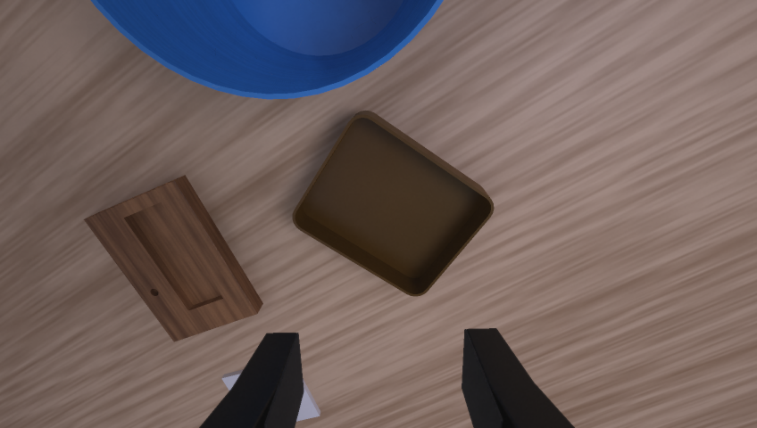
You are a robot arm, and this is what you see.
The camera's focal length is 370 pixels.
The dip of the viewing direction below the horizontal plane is 69°.
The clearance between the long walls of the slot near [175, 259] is 32 millimeters.
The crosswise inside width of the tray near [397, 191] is 86 millimeters.
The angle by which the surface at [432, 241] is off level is 0°.
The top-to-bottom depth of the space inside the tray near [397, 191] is 22 millimeters.
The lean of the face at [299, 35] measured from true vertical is 90°.
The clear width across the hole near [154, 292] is 6 millimeters.
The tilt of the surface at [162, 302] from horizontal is 0°.
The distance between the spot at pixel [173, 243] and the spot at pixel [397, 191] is 172 millimeters.
